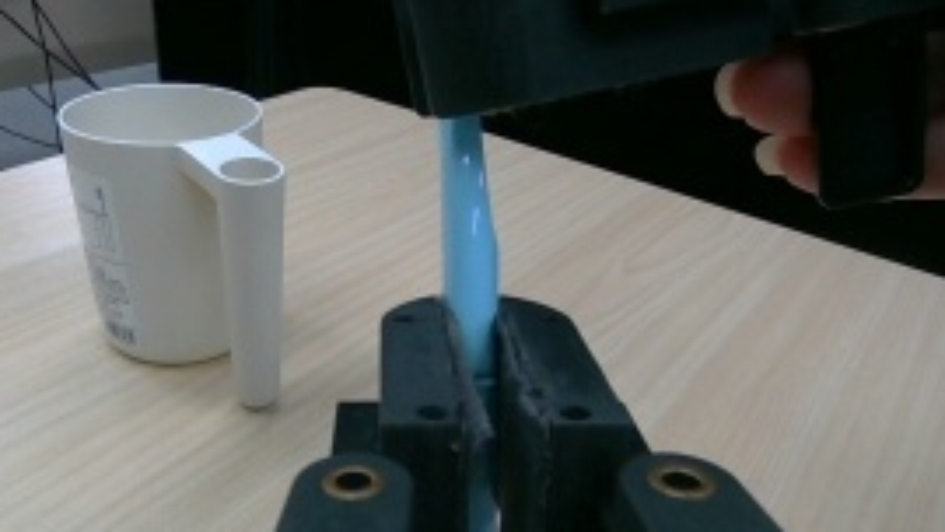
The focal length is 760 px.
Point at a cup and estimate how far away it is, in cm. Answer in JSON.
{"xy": [176, 176], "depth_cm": 26.5}
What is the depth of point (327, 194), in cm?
47.5
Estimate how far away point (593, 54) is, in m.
0.093
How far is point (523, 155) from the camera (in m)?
0.550
